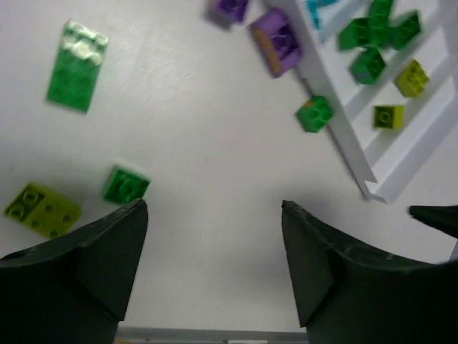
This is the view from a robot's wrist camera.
[request] Of the white tray at (382,173) and the stray green brick at (315,114), which one is farther from the gripper's fingertips?
[1] the white tray
[2] the stray green brick
[reply] [1]
[request] In screen terms, is the yellow-green lego at (41,209) up or down from the stray green brick at (315,114)?
[1] down
[2] up
[reply] [1]
[request] Across the image, toward the white tray at (382,173), which way does the yellow-green lego at (41,209) need to go? Left or right?
[1] left
[2] right
[reply] [2]
[request] which direction in depth does the white tray at (382,173) travel to get to the yellow-green lego at (41,209): farther from the camera or closer to it?
[1] closer
[2] farther
[reply] [1]
